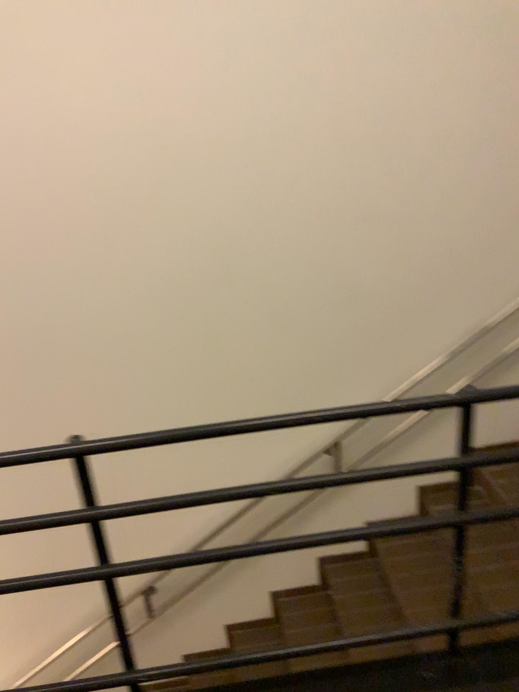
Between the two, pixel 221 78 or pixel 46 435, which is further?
pixel 46 435

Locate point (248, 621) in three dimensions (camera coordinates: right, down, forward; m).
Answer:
(-0.05, 1.58, 3.19)

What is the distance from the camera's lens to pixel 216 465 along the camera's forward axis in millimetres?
2773

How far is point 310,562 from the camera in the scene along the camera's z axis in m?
3.09

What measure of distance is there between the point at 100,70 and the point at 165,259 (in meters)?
0.74

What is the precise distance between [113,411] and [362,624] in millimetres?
1555

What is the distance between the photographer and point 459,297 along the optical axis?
263cm

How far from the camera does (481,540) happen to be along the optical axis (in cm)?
245

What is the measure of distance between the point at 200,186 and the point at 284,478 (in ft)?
3.90

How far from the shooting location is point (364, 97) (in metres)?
2.23

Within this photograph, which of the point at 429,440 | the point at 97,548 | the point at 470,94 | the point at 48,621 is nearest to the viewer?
the point at 97,548

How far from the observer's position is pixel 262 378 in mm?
2660

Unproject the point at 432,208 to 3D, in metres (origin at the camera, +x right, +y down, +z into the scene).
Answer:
(0.74, -0.56, 2.44)

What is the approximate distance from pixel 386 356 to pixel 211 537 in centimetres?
128

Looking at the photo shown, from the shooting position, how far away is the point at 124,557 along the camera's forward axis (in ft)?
9.79

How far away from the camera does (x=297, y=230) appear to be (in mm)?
2410

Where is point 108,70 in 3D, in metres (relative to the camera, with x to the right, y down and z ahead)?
(-0.55, -0.98, 2.09)

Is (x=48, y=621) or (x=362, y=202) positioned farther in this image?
(x=48, y=621)

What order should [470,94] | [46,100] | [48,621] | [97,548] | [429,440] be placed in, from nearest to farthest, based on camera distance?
[97,548]
[46,100]
[470,94]
[429,440]
[48,621]

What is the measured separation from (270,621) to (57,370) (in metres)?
1.82

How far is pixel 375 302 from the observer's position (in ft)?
8.46

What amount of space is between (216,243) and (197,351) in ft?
1.64

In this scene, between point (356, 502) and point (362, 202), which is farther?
point (356, 502)
